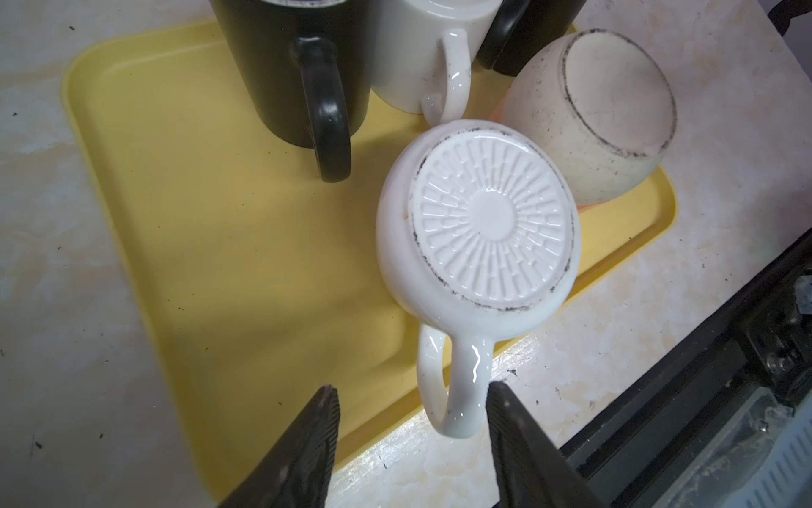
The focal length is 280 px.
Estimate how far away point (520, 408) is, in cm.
7.5
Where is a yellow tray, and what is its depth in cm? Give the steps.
Location: (220, 220)
Edge pixels: (211, 22), (366, 447)
Size in the image = sqrt((366 - 211)**2 + (447 - 22)**2) = 452 px
Real size ~ 27.1 cm
Depth = focal length * real size / size in the image = 280 * 27.1 / 452 = 16.8 cm
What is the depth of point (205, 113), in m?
0.185
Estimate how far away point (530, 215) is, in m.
0.121
